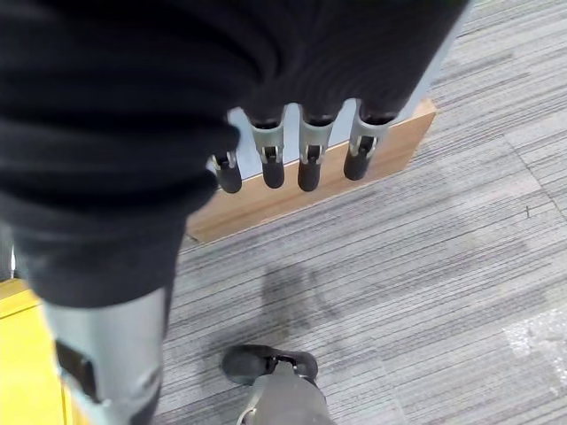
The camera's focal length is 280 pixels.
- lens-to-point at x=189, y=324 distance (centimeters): 58.7
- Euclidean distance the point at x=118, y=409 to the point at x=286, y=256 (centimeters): 53.3
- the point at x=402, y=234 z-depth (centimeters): 58.9
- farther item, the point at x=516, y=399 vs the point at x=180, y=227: point at x=516, y=399
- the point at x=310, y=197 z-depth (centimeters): 60.4
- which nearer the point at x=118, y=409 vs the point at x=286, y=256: point at x=118, y=409
